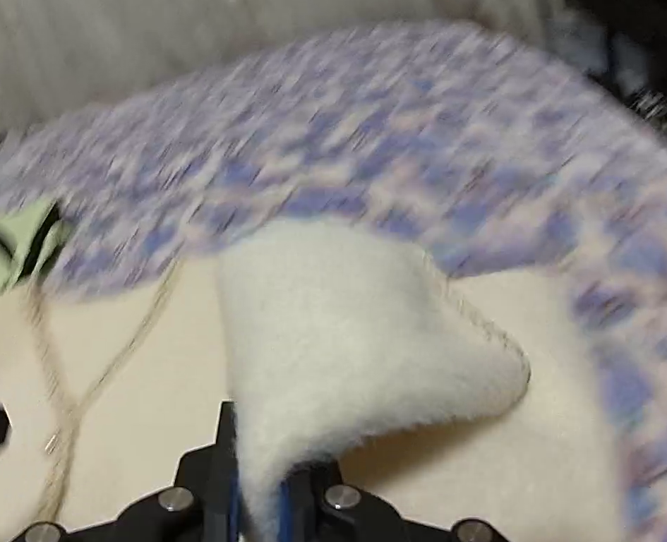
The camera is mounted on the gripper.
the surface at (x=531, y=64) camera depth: 65.7 centimeters
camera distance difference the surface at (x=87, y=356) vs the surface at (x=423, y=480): 11.8 centimeters
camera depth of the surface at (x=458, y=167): 45.6 centimeters
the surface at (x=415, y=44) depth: 83.4 centimeters
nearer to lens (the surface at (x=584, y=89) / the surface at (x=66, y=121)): The surface at (x=584, y=89)
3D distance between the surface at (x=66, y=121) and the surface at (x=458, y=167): 119.5 centimeters
